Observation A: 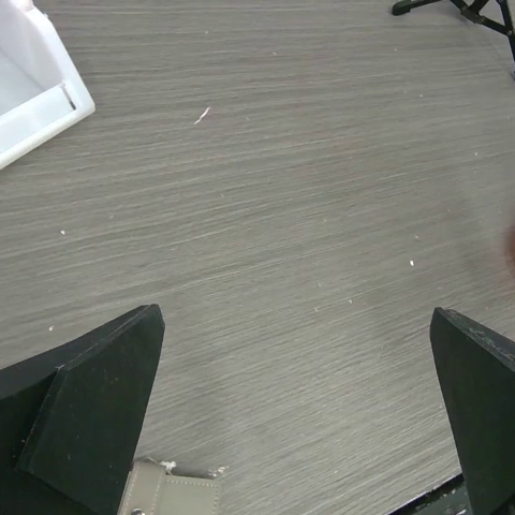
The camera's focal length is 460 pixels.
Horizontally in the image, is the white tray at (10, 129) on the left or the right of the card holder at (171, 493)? left
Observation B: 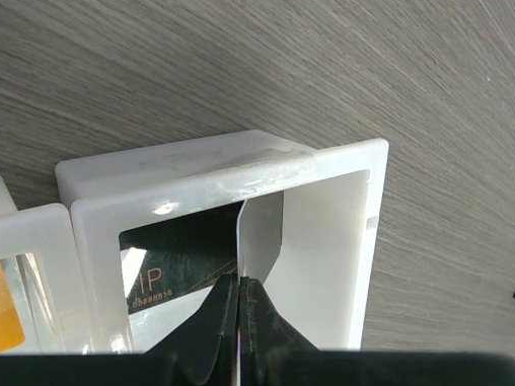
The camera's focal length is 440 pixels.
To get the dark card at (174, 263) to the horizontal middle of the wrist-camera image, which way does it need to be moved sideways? right
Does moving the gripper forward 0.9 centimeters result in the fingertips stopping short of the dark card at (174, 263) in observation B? yes
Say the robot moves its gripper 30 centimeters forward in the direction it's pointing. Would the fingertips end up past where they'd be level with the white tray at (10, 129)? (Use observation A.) yes
